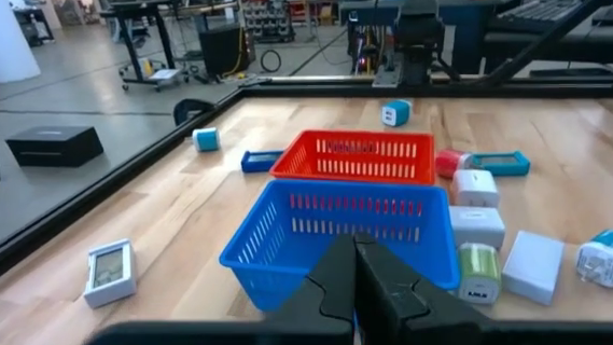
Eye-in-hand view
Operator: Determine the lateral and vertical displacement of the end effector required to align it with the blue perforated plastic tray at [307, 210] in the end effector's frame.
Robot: Move 2.3 centimeters to the left and 7.7 centimeters down.
